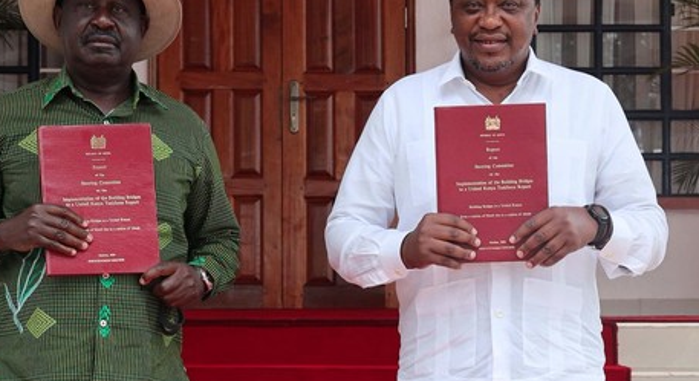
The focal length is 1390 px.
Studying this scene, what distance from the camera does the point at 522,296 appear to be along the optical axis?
2.28 meters

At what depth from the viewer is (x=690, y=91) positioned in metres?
7.05

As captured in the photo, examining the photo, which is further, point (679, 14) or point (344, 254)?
point (679, 14)

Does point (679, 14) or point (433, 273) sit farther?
point (679, 14)

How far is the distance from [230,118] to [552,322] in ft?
15.8

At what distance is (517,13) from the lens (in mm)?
2349

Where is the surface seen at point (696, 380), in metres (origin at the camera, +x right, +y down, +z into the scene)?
(1.19, 0.65, 4.79)

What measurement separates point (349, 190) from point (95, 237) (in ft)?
1.47

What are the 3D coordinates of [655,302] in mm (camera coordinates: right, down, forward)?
(1531, 559, 7001)

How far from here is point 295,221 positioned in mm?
6972

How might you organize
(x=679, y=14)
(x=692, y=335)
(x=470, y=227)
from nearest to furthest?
(x=470, y=227) < (x=692, y=335) < (x=679, y=14)

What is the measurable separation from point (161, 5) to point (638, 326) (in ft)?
9.61

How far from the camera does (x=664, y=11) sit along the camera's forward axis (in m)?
7.01

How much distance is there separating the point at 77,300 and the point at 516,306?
2.51ft

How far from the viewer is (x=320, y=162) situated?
7.01m

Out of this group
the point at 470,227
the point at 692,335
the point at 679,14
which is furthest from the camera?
the point at 679,14

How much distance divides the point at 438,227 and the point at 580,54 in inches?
198

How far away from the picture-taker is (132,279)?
2.47 meters

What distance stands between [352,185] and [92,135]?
0.46 metres

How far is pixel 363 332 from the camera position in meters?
5.42

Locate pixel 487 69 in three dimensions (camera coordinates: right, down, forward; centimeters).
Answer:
(23, -20, 236)

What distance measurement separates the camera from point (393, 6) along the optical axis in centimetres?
705

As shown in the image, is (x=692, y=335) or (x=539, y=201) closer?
(x=539, y=201)
